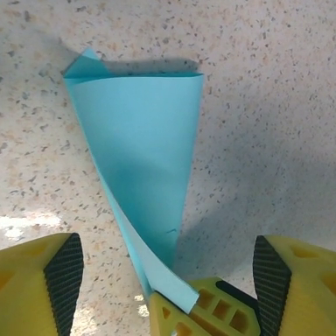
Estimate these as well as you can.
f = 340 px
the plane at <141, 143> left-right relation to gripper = left
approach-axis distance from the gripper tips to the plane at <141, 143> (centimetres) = 9
